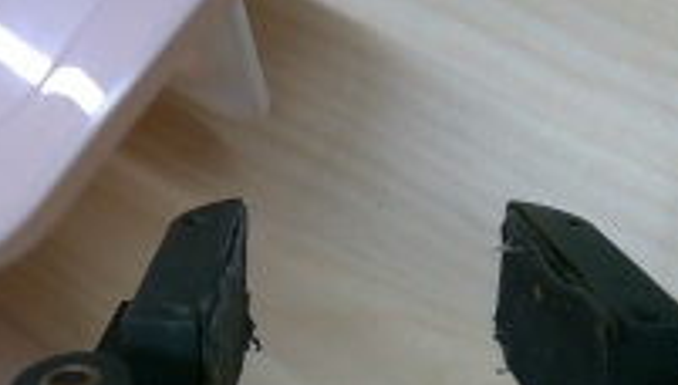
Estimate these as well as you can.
The z-distance from the camera to the point at (146, 150) is 0.225 metres.
distance from the point at (146, 150) to the point at (588, 92) is roughly 0.135 metres
From the point at (389, 325) to the point at (494, 238) it is 0.040 metres.
The 3D distance between the point at (423, 295) and the point at (42, 352) comes to 0.113 metres.
